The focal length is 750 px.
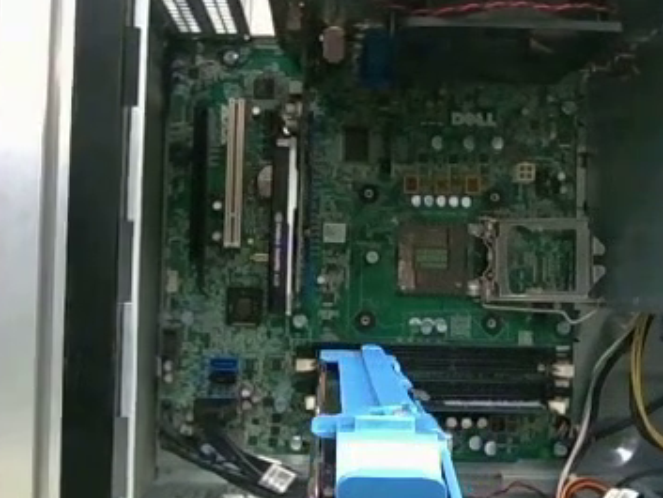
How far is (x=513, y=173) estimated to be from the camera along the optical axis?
44.1 centimetres

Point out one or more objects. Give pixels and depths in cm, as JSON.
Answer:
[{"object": "disk", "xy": [387, 480], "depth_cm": 12.1}]

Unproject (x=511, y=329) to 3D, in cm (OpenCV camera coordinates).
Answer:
(10.7, 4.8, 44.2)

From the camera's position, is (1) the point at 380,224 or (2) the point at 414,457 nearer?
(2) the point at 414,457

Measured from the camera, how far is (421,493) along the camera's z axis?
4.79 inches

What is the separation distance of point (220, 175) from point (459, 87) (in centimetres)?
15.1

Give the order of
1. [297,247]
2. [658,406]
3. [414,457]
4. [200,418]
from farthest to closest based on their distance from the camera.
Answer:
1. [658,406]
2. [200,418]
3. [297,247]
4. [414,457]

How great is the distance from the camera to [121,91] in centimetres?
28.5

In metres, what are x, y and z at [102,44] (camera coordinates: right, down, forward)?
(-0.088, -0.078, 0.284)

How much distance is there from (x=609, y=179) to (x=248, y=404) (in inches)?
9.46

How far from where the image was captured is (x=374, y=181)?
1.452ft

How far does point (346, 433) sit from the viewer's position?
136 millimetres

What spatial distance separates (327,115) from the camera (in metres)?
0.44

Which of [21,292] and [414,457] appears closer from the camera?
[414,457]

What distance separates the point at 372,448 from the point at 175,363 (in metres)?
0.32

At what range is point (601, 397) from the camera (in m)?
0.45

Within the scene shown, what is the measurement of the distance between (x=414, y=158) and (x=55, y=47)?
232mm

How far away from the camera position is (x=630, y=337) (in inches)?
17.08
